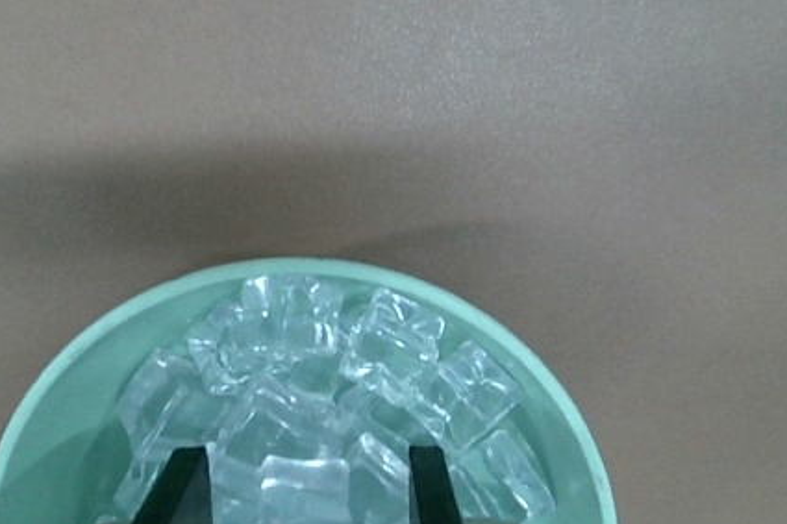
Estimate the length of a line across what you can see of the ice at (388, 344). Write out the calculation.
Actual size ≈ 2.1 cm
Endpoints: (354, 325), (432, 369)
Apparent size = √((432 − 354)² + (369 − 325)²) = 90 px
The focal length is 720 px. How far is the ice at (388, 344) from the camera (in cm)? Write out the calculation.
Distance = focal length × actual size ÷ apparent size = 720 × 2.1 ÷ 90 = 16.8 cm
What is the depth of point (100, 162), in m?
0.192
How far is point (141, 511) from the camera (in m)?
0.130
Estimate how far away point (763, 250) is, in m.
0.195
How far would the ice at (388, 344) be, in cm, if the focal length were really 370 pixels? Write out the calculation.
Distance = focal length × actual size ÷ apparent size = 370 × 2.1 ÷ 90 = 8.6 cm
